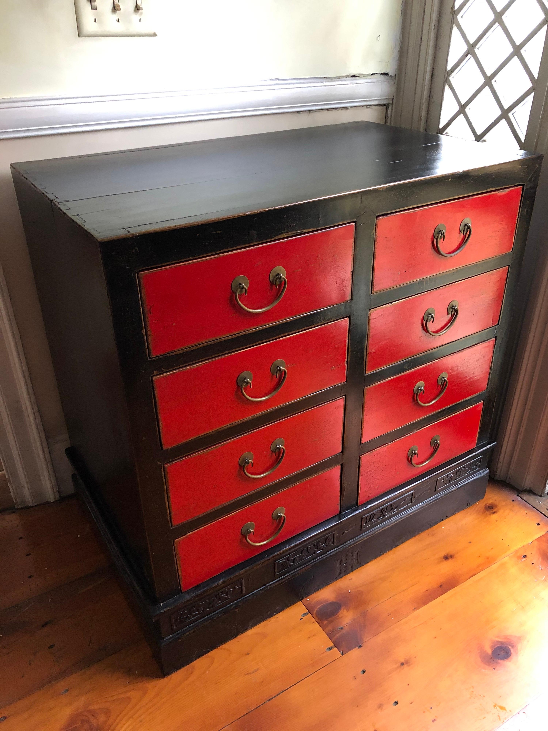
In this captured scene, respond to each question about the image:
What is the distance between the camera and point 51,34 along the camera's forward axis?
108 cm

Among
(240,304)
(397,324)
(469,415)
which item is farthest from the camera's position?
(469,415)

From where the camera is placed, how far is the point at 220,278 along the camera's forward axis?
82 centimetres

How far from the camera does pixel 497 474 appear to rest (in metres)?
1.57

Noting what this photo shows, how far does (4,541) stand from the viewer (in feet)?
4.59

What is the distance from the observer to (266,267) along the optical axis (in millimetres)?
858

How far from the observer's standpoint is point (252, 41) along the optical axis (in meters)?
1.28

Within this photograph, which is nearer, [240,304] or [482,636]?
[240,304]

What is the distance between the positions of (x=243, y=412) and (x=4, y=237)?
2.16 ft

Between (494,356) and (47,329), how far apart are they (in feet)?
3.31

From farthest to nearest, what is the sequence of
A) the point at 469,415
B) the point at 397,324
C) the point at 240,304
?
the point at 469,415 → the point at 397,324 → the point at 240,304

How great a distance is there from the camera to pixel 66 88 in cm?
113

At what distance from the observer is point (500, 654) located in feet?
3.75

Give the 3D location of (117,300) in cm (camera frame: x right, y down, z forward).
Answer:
(-21, -9, 75)

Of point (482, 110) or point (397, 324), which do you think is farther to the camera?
point (482, 110)

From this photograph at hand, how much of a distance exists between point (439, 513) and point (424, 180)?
84 centimetres

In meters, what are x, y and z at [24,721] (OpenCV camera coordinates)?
(-0.46, 0.65, 1.03)

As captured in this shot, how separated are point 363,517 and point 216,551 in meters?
0.37

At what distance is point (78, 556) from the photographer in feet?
4.45

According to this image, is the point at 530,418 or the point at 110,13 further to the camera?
the point at 530,418

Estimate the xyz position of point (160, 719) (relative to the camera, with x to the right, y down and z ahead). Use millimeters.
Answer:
(-207, 647, 1035)

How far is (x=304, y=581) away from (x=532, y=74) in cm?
120

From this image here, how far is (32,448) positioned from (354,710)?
94cm
